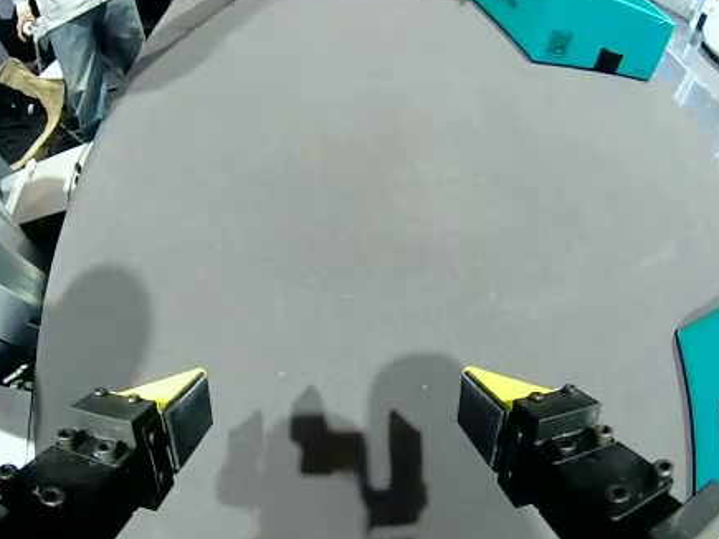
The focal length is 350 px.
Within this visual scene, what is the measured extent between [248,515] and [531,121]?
456 mm

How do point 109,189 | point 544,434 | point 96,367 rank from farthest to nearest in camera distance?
1. point 109,189
2. point 96,367
3. point 544,434

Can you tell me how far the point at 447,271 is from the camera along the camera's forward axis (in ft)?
0.868

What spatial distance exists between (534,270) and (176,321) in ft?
0.955

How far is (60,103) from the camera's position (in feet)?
3.632

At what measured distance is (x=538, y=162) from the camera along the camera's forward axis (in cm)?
31.3

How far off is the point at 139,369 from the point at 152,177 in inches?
7.80

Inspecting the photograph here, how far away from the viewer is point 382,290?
10.19 inches

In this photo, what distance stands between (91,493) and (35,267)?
0.705 meters

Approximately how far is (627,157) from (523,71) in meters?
0.181

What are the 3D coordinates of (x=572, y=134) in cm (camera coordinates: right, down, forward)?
(25.3, -15.2, 33.4)

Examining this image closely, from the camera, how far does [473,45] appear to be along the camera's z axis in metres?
0.409

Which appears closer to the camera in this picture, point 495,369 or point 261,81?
point 495,369

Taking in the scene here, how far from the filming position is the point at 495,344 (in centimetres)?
24.0

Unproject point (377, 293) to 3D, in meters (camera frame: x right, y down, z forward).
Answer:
(0.013, 0.018, 0.258)

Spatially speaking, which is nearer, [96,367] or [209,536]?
[209,536]

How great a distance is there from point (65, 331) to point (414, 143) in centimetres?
38.3

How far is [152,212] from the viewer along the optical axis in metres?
0.291

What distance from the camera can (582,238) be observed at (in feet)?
0.905

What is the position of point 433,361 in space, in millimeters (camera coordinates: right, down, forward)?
(52, 64, 236)

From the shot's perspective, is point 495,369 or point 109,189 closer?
point 495,369

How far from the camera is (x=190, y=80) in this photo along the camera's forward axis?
0.382 meters

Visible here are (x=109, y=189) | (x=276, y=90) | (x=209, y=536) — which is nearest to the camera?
(x=209, y=536)
